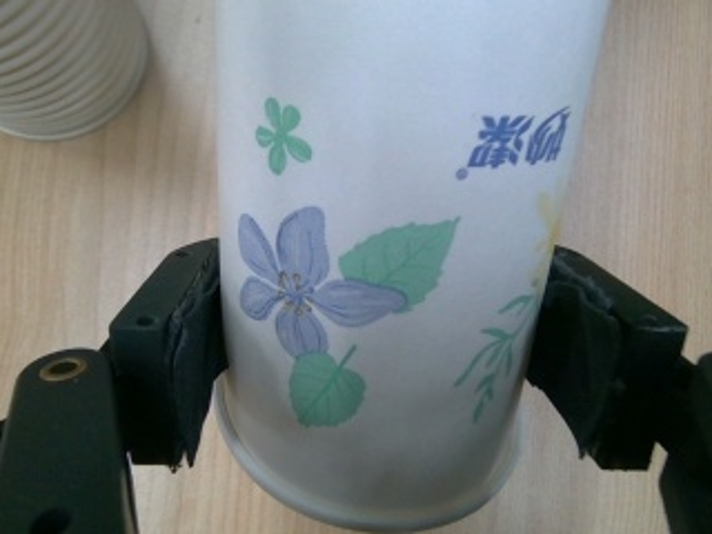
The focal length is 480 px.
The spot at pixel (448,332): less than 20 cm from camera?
yes

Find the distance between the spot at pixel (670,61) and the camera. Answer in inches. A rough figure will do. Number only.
8

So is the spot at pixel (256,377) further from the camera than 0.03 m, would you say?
yes

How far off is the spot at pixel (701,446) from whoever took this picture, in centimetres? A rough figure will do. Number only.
7

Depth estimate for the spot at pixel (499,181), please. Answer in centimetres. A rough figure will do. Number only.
6

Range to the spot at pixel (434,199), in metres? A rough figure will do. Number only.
0.06

